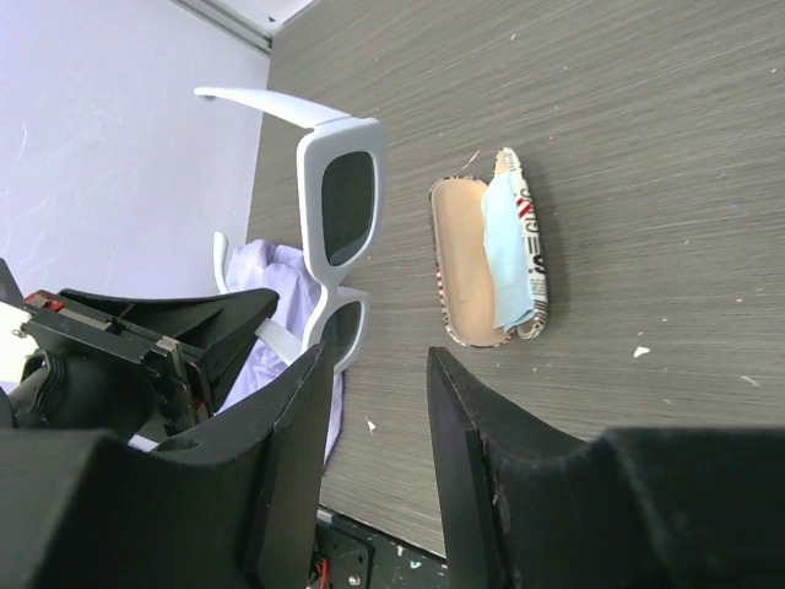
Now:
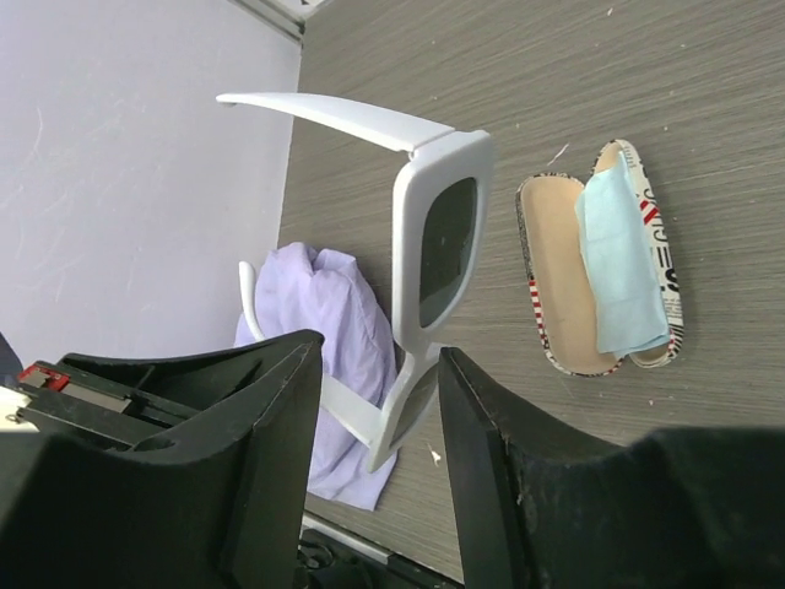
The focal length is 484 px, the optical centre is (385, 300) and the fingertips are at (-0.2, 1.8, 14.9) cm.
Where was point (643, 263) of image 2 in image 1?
[522, 251]
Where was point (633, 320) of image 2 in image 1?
[516, 300]
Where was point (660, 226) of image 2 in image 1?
[532, 220]
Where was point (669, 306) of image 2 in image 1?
[534, 285]
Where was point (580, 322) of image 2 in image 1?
[480, 303]
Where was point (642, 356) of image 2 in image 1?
[523, 329]
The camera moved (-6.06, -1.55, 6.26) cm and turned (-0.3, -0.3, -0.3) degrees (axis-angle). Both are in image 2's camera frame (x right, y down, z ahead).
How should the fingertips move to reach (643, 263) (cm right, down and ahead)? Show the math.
Match in image 1: (522, 251)
Lens distortion: small
With the camera's turn undone = (522, 251) rotated by (0.3, 0.3, 0.3) degrees = (525, 249)
Shift in x = 525 - 643 = -118 px
Pixels from centre = 525 - 385 = 140 px
Depth = (focal length * move right - pixels from centre * move ahead) / shift = (484 * (-6.06) - 140 * 6.26) / (-118) = (-2933.04 - 876.4) / (-118) = -3809.44 / (-118) = 32.3 cm
Right of the camera ~ 17.4 cm
Down from the camera ~ -2.5 cm
From the fingertips = (right, down, depth) - fingertips = (17.4, -2.5, 32.3) - (-0.2, 1.8, 14.9) = (17.6, -4.3, 17.4) cm
Would closing now pinch that exact spot? no
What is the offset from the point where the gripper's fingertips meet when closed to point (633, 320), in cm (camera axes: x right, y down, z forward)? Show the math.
Match in image 1: (516, 300)
Lens distortion: small
With the camera's turn undone = (516, 300) rotated by (0.3, 0.3, 0.3) degrees = (519, 298)
Shift in x = 519 - 633 = -114 px
Pixels from centre = 519 - 385 = 134 px
Depth = (focal length * move right - pixels from centre * move ahead) / shift = (484 * (-6.06) - 134 * 6.26) / (-114) = (-2933.04 - 838.84) / (-114) = -3771.88 / (-114) = 33.1 cm
Right of the camera = (x - centre x) * depth / focal length = (633 - 385) * 33.1 / 484 = 17.0 cm
Down from the camera = (y - centre y) * depth / focal length = (320 - 300) * 33.1 / 484 = 1.4 cm
From the fingertips = (right, down, depth) - fingertips = (17.0, 1.4, 33.1) - (-0.2, 1.8, 14.9) = (17.2, -0.4, 18.2) cm
Would closing now pinch that exact spot? no
